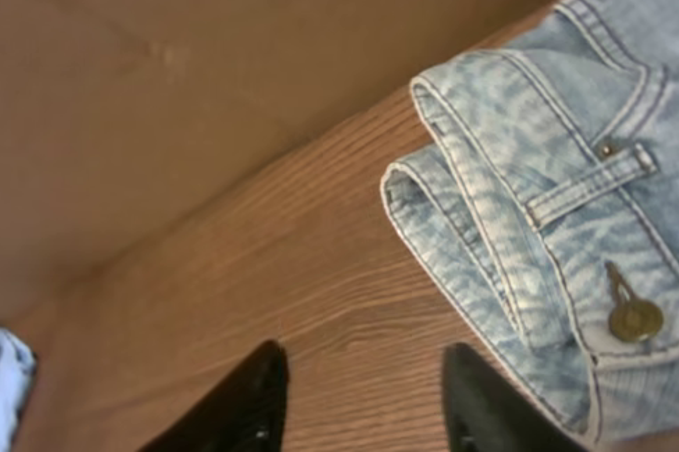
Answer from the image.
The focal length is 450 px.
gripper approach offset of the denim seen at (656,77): 4.5 inches
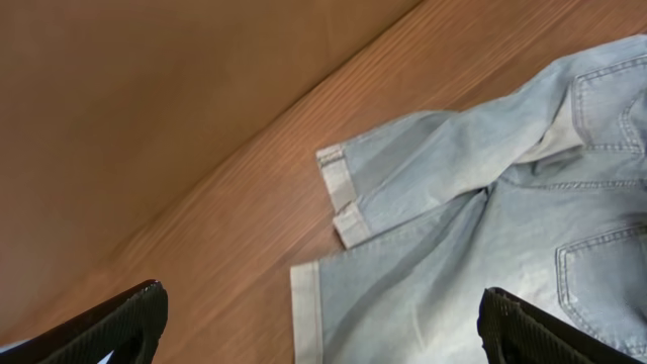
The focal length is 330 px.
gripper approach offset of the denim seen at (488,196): 11.8 inches
